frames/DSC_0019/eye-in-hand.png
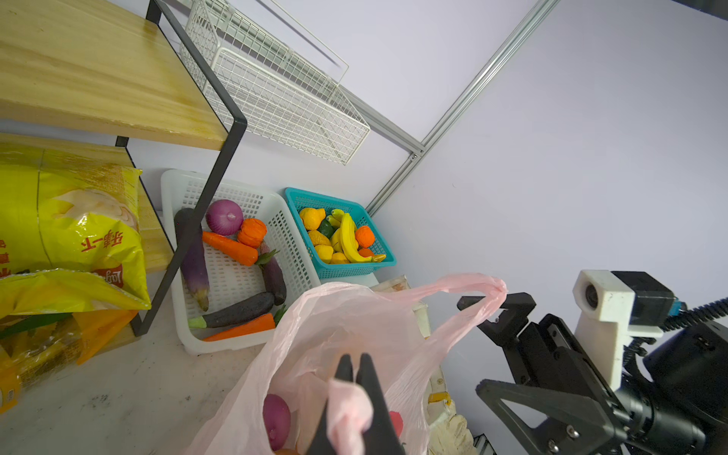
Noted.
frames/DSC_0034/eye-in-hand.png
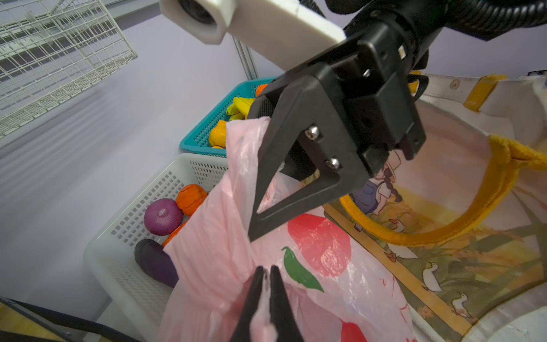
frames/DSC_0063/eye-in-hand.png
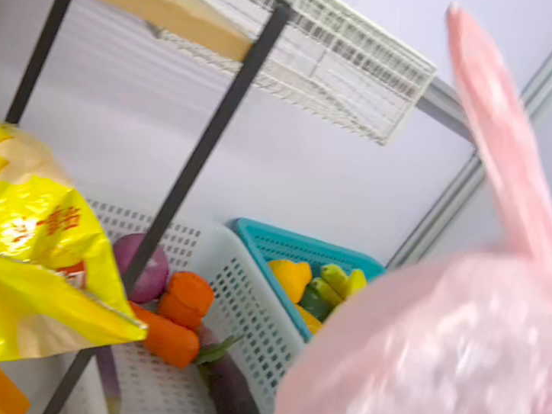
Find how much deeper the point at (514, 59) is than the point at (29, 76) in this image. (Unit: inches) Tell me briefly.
Looks like 16.7 inches.
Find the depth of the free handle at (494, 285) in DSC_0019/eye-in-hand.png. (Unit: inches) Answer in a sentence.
I'd say 7.8 inches.
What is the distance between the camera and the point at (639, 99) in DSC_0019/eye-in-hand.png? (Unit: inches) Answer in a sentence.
I'd say 22.2 inches.
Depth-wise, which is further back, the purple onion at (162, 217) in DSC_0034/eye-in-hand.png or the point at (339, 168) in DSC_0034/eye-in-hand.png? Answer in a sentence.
The purple onion at (162, 217) in DSC_0034/eye-in-hand.png is farther.
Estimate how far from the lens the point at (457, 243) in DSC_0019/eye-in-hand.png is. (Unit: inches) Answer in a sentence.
I'd estimate 31.5 inches.
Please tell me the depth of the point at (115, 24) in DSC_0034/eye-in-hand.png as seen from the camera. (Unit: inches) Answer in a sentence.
It's about 9.6 inches away.
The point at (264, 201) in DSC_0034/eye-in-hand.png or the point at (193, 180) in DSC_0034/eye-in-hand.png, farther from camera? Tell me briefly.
Farther: the point at (193, 180) in DSC_0034/eye-in-hand.png
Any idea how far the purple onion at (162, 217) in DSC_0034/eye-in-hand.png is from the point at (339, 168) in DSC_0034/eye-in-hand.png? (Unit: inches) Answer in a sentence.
I get 15.8 inches.
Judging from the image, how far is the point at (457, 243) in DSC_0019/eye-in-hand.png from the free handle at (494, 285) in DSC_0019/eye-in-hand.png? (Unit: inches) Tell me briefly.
Roughly 25.0 inches.
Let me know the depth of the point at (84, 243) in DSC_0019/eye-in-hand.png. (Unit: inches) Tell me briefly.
8.4 inches from the camera.
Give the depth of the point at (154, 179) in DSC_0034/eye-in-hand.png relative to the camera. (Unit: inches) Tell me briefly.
About 17.5 inches from the camera.
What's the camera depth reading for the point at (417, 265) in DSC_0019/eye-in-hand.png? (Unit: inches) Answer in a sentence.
I'd say 34.6 inches.
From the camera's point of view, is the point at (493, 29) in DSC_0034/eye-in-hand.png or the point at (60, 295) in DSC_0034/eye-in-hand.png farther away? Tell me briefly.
Looks like the point at (60, 295) in DSC_0034/eye-in-hand.png.
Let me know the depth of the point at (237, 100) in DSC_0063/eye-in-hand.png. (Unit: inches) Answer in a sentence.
Its depth is about 10.4 inches.
